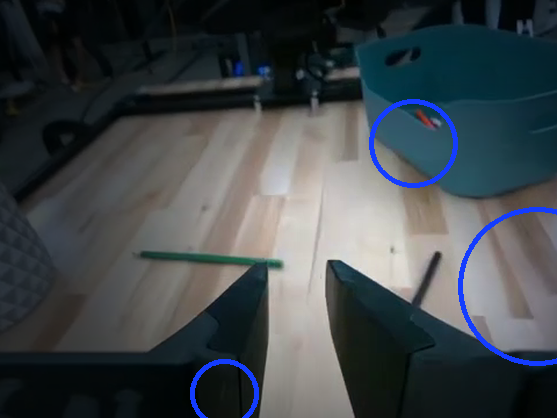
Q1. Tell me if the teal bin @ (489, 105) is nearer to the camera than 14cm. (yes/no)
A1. no

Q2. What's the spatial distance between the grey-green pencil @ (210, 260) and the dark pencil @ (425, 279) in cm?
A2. Straight-line distance, the grey-green pencil @ (210, 260) to the dark pencil @ (425, 279): 21.4cm.

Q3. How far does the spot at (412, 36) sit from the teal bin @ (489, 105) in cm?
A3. The direct distance between the teal bin @ (489, 105) and the spot at (412, 36) works out to 27.8cm.

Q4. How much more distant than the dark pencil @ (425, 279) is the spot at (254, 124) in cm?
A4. The depth of the spot at (254, 124) exceeds that of the dark pencil @ (425, 279) by 32.9cm.

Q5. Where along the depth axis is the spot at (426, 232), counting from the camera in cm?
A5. Looking through the camera, the spot at (426, 232) is about 40.2cm away.

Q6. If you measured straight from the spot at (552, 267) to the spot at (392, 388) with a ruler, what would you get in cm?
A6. Between the spot at (552, 267) and the spot at (392, 388), the distance is 36.5cm.

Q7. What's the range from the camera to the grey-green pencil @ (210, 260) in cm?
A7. The grey-green pencil @ (210, 260) lies at roughly 40.1cm from the camera.

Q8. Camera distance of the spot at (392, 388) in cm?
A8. The camera depth at the spot at (392, 388) is 6.4cm.

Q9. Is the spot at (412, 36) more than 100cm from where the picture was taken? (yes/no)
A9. no

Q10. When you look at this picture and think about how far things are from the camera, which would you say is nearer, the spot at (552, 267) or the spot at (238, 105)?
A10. Of the spot at (552, 267) and the spot at (238, 105), nearest the camera position is the spot at (552, 267).

